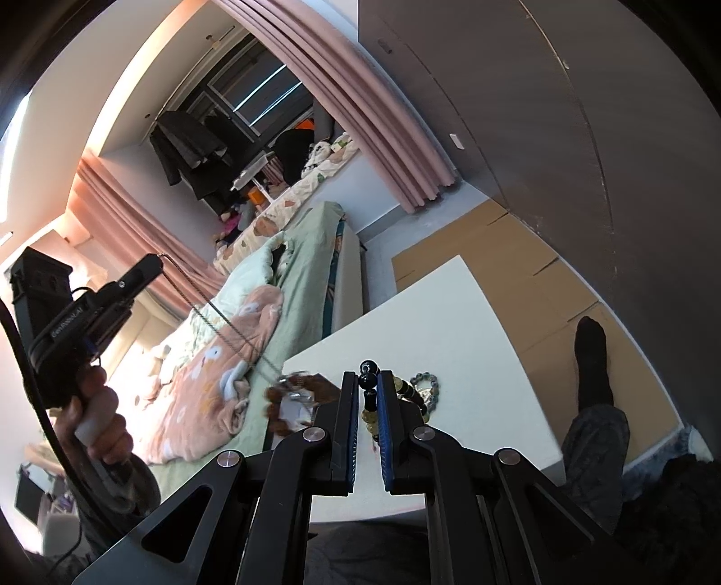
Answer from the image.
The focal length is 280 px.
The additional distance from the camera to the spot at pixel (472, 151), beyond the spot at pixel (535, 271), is 8.7 in.
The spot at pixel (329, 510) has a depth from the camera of 11.1 in.
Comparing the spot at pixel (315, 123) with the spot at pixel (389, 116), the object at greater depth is the spot at pixel (315, 123).
